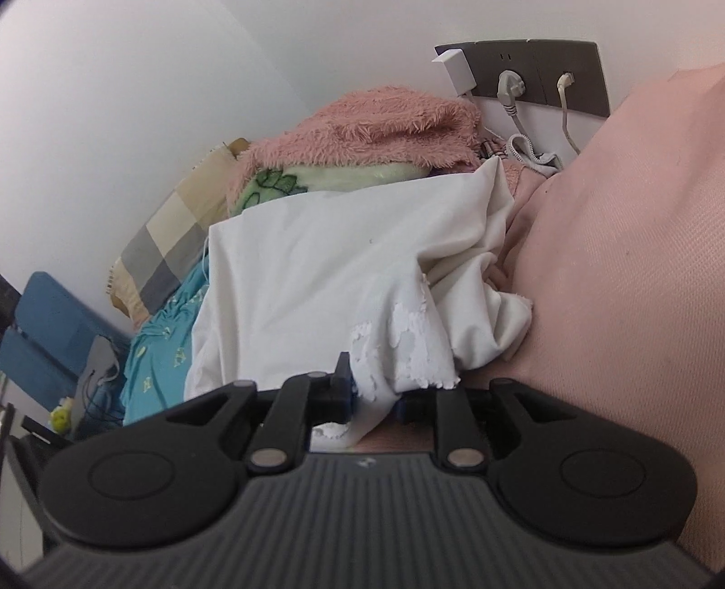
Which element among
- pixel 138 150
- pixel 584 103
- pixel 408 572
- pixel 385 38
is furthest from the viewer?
pixel 138 150

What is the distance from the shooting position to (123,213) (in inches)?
38.81

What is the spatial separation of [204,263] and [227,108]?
1.714 feet

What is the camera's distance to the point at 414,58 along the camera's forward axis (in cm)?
46.6

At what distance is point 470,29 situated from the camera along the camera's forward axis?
32.9 cm

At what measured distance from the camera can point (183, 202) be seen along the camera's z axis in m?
0.893

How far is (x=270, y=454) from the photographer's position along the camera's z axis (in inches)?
2.36

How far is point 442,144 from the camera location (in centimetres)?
34.5

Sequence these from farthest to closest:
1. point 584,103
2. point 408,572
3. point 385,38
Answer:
point 385,38, point 584,103, point 408,572

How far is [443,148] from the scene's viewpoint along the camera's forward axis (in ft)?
1.116

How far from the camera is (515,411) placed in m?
0.073

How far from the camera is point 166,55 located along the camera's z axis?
75.2 centimetres

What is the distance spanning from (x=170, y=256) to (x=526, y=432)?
105.5cm

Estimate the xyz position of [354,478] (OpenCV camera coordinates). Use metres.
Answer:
(-0.003, 0.036, 0.055)

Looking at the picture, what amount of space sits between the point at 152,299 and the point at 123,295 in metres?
0.180

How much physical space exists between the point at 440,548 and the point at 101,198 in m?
1.381

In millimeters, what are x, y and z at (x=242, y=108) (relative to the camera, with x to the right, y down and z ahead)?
(-415, -577, 944)

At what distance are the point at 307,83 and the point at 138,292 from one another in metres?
0.842

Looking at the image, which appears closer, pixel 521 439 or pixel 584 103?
pixel 521 439

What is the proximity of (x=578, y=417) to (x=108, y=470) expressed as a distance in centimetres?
10.3

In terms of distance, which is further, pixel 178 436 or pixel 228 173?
pixel 228 173

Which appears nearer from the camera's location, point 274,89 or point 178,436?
point 178,436

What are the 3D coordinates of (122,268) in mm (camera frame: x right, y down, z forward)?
(-839, -53, 923)
